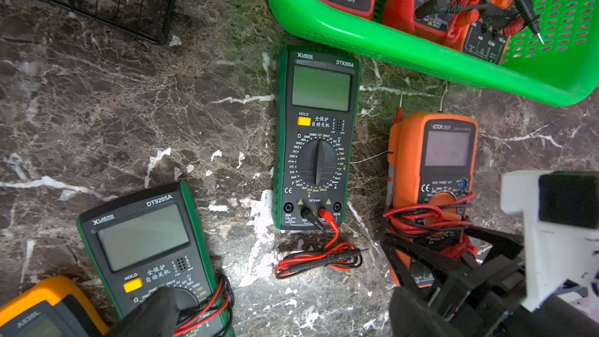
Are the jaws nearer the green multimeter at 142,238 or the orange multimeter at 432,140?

The green multimeter

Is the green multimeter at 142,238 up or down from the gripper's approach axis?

Down

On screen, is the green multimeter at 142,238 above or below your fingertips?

Above

